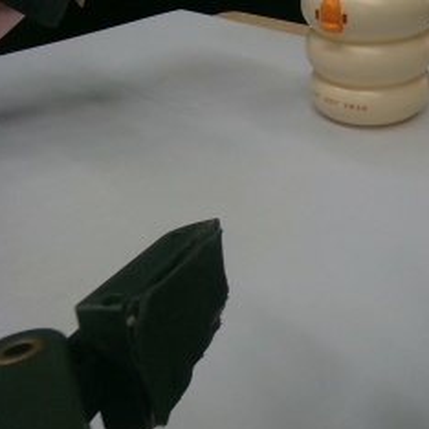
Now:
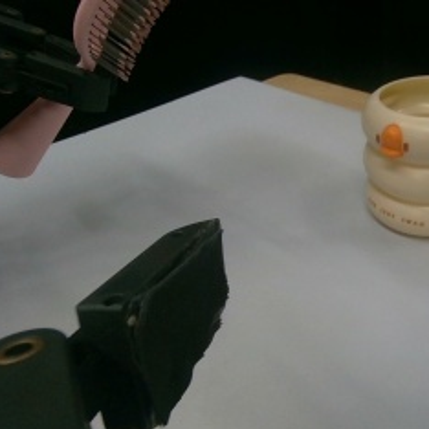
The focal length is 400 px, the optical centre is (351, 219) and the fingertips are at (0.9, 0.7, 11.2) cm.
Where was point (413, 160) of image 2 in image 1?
[353, 36]
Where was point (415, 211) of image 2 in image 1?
[357, 96]
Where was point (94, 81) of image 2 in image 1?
out of view
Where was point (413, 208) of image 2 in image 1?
[355, 92]
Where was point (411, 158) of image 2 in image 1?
[351, 33]
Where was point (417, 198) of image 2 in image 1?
[358, 81]
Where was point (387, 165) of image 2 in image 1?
[328, 47]
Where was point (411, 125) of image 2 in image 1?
out of view
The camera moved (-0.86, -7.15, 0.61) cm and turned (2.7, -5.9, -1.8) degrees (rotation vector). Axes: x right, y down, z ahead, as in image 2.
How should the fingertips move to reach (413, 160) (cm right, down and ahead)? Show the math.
Match in image 1: (353, 36)
Lens distortion: small
With the camera's turn undone = (353, 36) rotated by (-2.7, 5.9, 1.8) degrees = (399, 58)
Shift in y = 58 - 160 = -102 px
Pixels from centre = 58 - 219 = -161 px
Depth = (focal length * move down - pixels from centre * move ahead) / shift = (400 * (-7.15) - (-161) * 0.61) / (-102) = (-2860 - (-98.21)) / (-102) = -2761.79 / (-102) = 27.1 cm
Right of the camera = (x - centre x) * depth / focal length = (413 - 351) * 27.1 / 400 = 4.2 cm
Down from the camera = (y - centre y) * depth / focal length = (160 - 219) * 27.1 / 400 = -4.0 cm
Offset = (right, down, depth) - fingertips = (4.2, -4.0, 27.1) - (0.9, 0.7, 11.2) = (3.3, -4.7, 15.9) cm
Between the fingers? no
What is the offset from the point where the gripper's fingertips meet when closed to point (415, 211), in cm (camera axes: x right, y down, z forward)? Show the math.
Match in image 1: (357, 96)
Lens distortion: small
With the camera's turn undone = (357, 96) rotated by (-2.7, 5.9, 1.8) degrees = (402, 116)
Shift in y = 116 - 211 = -95 px
Pixels from centre = 116 - 219 = -103 px
Depth = (focal length * move down - pixels from centre * move ahead) / shift = (400 * (-7.15) - (-103) * 0.61) / (-95) = (-2860 - (-62.83)) / (-95) = -2797.17 / (-95) = 29.4 cm
Right of the camera = (x - centre x) * depth / focal length = (415 - 351) * 29.4 / 400 = 4.7 cm
Down from the camera = (y - centre y) * depth / focal length = (211 - 219) * 29.4 / 400 = -0.6 cm
Offset = (right, down, depth) - fingertips = (4.7, -0.6, 29.4) - (0.9, 0.7, 11.2) = (3.8, -1.3, 18.2) cm
Between the fingers? no
